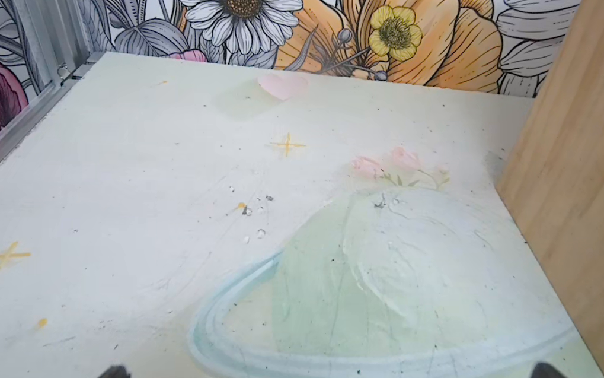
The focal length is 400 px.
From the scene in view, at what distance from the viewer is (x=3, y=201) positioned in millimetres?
277

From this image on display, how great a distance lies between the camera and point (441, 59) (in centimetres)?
43.5

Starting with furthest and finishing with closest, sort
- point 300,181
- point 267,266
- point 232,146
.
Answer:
point 232,146 > point 300,181 > point 267,266

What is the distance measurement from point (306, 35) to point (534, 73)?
267mm

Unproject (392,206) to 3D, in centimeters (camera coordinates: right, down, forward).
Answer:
(6.8, 1.1, 29.3)

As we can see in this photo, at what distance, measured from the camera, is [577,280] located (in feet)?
0.747

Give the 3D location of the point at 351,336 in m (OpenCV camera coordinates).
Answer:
(0.028, 0.075, 0.223)

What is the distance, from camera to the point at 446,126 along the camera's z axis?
14.77 inches

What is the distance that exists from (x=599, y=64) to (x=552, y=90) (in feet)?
0.125

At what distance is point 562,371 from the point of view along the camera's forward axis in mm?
212

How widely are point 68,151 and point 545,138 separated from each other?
13.49 inches

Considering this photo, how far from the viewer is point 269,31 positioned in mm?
435

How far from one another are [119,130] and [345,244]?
0.676ft

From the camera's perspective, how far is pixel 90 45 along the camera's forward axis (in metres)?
0.458

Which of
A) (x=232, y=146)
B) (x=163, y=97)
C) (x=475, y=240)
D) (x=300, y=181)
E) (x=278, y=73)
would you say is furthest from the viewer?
(x=278, y=73)

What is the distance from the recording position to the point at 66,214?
0.272 metres

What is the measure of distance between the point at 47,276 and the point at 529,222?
305mm

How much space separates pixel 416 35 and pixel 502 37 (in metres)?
0.094

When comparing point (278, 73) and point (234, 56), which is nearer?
point (278, 73)

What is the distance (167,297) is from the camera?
0.768 ft

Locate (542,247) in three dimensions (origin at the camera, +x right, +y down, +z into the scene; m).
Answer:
(0.161, 0.036, 0.257)

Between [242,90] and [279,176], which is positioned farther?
[242,90]
